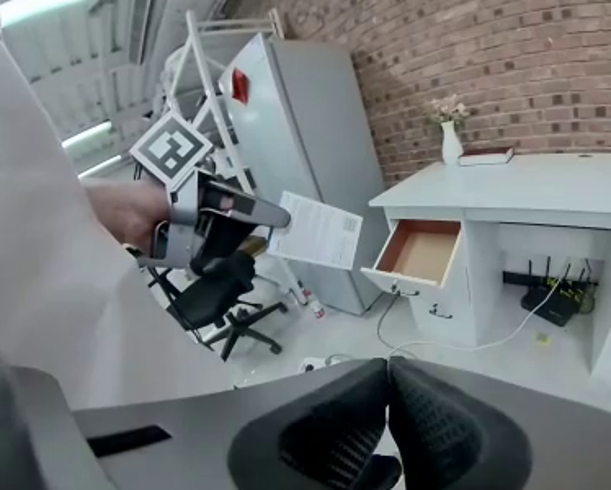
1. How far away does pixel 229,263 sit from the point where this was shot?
147.4 cm.
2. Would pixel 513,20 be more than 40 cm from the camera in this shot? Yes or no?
Yes.
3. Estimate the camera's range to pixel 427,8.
81.0 cm.
